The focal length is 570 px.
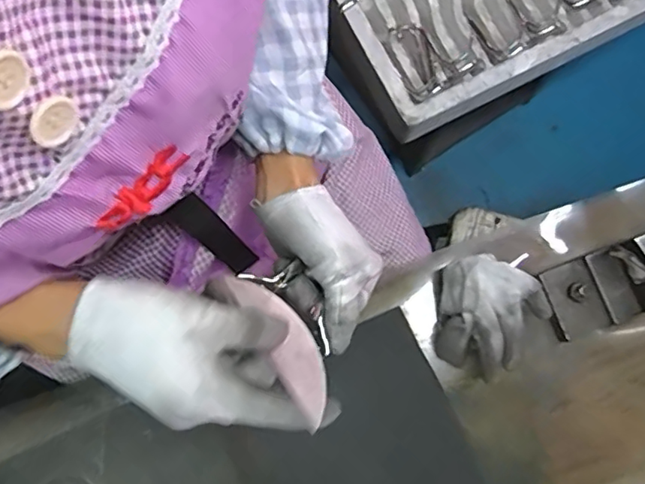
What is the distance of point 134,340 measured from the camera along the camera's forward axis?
28.2 centimetres

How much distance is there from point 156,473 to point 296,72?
343 mm

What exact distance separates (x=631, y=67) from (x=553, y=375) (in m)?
1.131

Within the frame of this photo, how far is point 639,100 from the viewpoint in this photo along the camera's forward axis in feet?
4.266

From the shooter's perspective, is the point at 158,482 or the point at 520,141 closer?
the point at 158,482

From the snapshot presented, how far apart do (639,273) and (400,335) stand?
199 mm

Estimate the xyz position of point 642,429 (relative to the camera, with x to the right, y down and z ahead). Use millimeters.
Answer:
(281, 165, 488)

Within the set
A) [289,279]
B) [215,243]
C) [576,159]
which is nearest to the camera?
[289,279]

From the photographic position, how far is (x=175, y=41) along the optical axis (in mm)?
242

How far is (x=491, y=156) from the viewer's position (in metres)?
1.358

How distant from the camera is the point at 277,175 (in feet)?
1.245

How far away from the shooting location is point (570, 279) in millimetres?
482

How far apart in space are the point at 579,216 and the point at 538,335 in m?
0.118

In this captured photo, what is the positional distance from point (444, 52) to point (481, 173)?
0.588 m

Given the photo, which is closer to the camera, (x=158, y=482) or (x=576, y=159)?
(x=158, y=482)

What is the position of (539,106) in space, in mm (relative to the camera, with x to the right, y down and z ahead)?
(534, -334, 1375)

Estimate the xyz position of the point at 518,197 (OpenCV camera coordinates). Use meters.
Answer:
(0.460, -0.105, 1.313)

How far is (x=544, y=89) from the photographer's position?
1.380m

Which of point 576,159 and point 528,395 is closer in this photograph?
point 528,395

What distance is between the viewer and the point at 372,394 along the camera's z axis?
0.485 m

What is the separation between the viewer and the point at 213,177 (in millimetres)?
431

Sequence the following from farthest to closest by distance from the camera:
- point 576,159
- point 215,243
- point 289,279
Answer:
point 576,159 → point 215,243 → point 289,279

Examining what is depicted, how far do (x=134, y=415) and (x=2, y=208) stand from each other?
0.308 m
